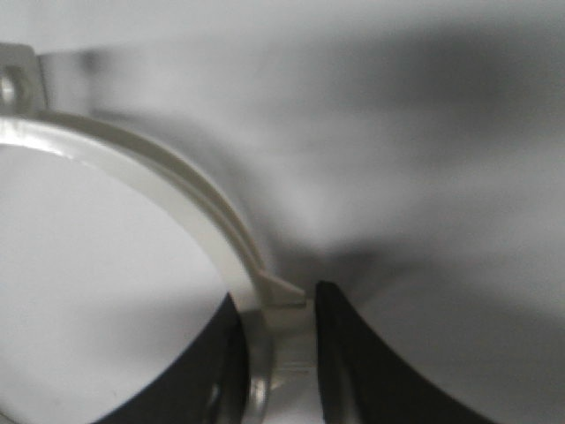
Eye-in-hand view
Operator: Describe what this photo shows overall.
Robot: A close, blurry view shows part of a large round object with a shiny curved rim on the left, with small tabs sticking out from its edge. Two dark fingers reach in from the bottom, on either side of the rim. The background is a plain surface with soft, blurred shadows.
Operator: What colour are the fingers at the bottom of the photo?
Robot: The fingers are black.
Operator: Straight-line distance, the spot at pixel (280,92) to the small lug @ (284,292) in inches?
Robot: Approximately 2.0 inches
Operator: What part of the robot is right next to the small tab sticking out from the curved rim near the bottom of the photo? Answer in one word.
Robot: Gripper
